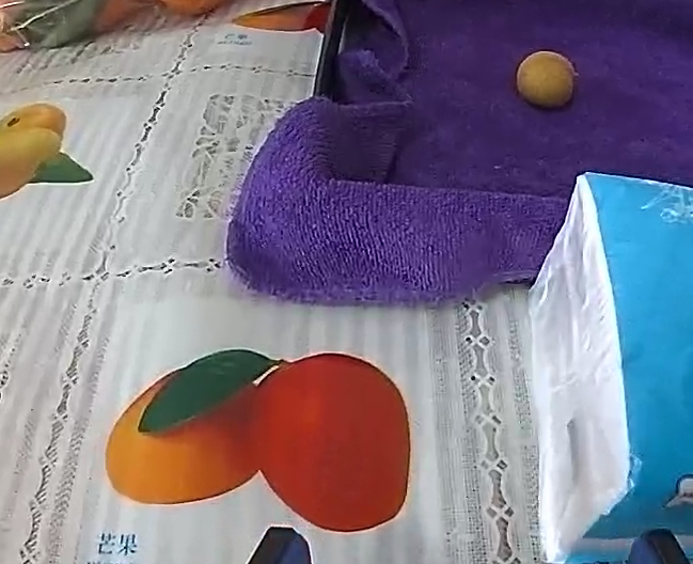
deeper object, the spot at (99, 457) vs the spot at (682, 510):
the spot at (99, 457)
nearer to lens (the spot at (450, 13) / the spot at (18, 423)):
the spot at (18, 423)
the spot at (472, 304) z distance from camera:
20.0 centimetres
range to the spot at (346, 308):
19.9 centimetres
